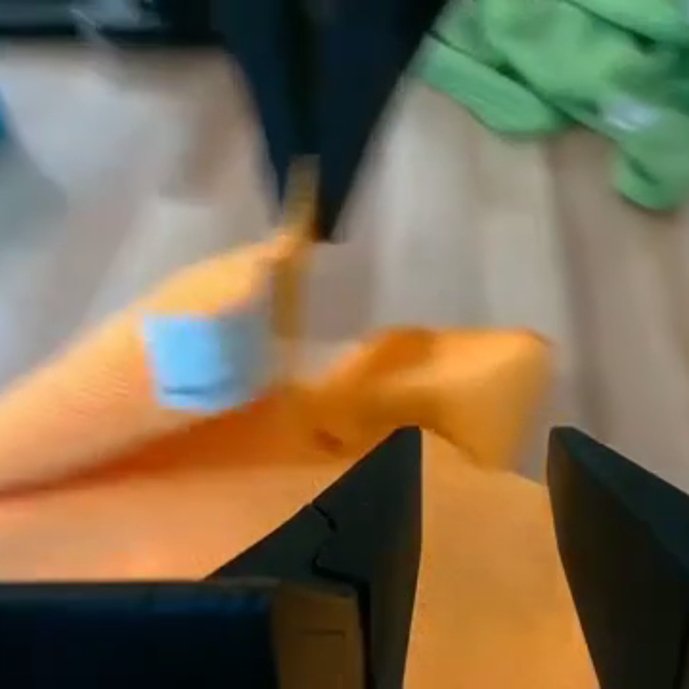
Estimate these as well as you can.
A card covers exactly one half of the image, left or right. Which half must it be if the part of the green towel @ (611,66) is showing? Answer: Left.
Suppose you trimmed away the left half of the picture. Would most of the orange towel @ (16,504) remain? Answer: No.
